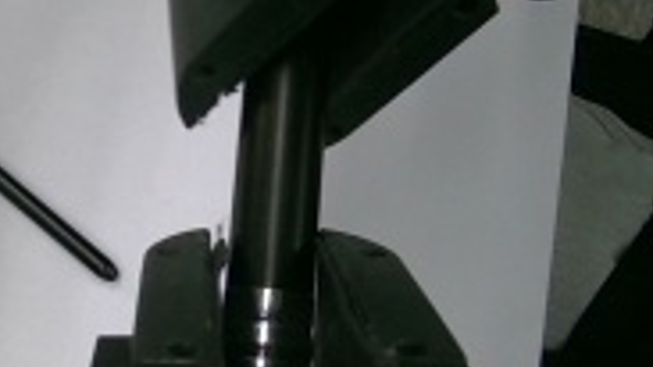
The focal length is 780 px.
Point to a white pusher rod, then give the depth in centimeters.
No white pusher rod in this image

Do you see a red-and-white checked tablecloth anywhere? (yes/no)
No

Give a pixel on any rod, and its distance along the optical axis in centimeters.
x=269, y=343, 9cm

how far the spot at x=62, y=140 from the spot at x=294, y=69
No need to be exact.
Roughly 13cm

